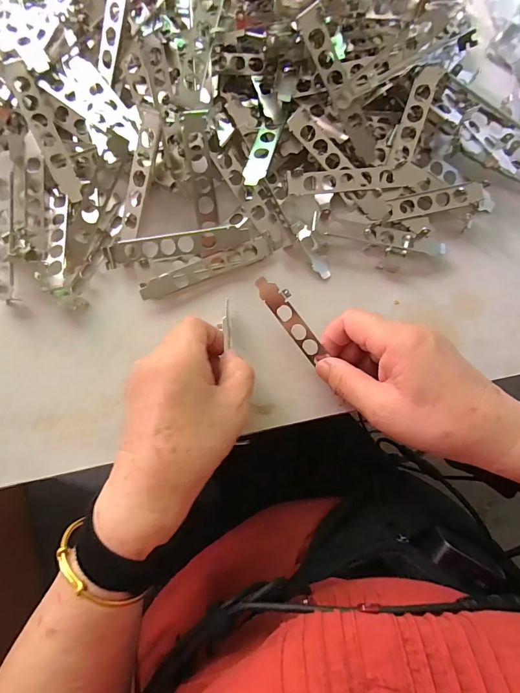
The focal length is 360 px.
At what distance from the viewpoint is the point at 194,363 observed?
228 millimetres

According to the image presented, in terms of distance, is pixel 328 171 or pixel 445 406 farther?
pixel 328 171

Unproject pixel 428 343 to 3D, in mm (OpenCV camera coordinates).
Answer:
(107, -2, 230)

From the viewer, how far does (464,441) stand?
0.706ft

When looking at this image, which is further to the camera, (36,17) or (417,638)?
(36,17)

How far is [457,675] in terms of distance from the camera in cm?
16.8

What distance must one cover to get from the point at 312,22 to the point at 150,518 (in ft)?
1.202

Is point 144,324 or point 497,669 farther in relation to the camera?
point 144,324

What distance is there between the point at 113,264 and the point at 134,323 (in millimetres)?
53

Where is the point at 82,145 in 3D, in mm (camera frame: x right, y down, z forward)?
(-158, -179, 320)

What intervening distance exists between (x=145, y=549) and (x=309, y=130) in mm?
336

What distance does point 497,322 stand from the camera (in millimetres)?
325

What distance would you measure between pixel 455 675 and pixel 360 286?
0.853ft

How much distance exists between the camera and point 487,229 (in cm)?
33.6

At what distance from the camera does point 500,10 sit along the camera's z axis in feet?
1.164

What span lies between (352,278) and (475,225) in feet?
0.419

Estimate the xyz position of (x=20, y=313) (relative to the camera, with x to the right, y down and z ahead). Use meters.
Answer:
(-0.206, -0.029, 0.311)

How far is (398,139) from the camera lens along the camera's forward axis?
0.310 m

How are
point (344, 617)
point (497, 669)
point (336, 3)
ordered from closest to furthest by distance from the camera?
point (497, 669), point (344, 617), point (336, 3)

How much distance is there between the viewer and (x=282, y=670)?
176 mm

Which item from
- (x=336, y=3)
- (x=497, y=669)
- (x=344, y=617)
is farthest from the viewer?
(x=336, y=3)

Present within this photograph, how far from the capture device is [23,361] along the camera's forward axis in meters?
0.307
